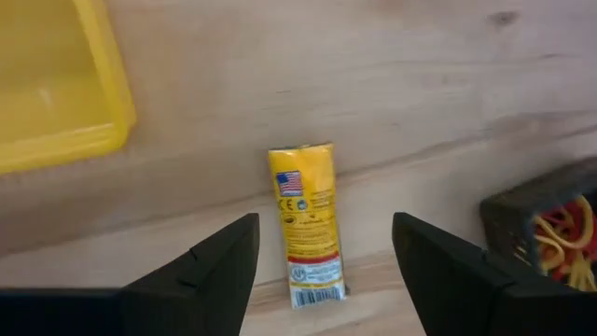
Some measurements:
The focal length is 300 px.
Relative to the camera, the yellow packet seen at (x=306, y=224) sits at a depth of 16.4 cm.
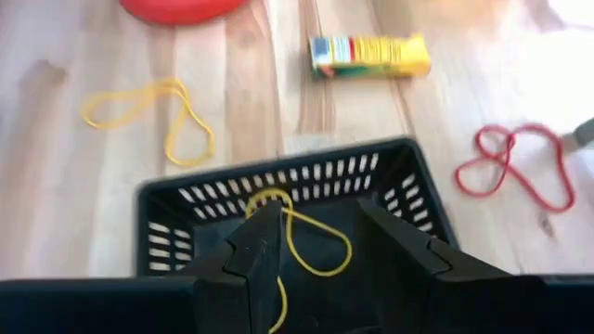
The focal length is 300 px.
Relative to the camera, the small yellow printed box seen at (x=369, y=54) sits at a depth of 23.6 cm.
